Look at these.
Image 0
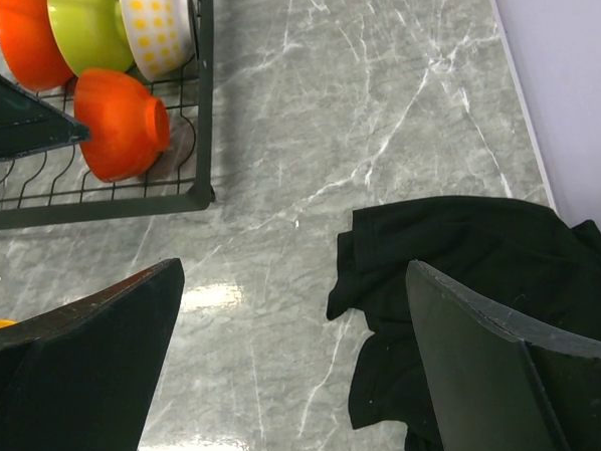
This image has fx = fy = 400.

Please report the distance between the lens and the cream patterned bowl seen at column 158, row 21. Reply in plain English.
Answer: About 15 inches.
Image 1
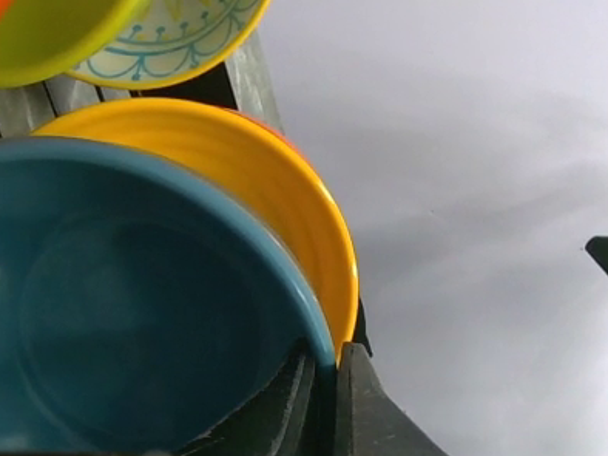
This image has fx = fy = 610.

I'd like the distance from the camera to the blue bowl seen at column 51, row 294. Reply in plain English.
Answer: 6 inches, roughly.
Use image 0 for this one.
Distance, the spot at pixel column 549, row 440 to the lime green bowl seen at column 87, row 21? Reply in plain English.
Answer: I get 19 inches.
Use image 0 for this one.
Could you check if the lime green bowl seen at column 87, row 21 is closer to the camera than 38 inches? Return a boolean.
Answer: true
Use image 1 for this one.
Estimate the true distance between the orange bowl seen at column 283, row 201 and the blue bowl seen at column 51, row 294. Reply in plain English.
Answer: roughly 3 inches
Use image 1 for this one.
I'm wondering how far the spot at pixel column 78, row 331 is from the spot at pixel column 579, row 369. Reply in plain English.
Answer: The distance is about 28 inches.
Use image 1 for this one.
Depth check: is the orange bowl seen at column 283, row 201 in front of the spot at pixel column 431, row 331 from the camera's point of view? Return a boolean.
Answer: true
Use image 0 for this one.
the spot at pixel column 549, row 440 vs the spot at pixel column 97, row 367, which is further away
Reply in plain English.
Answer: That would be the spot at pixel column 97, row 367.
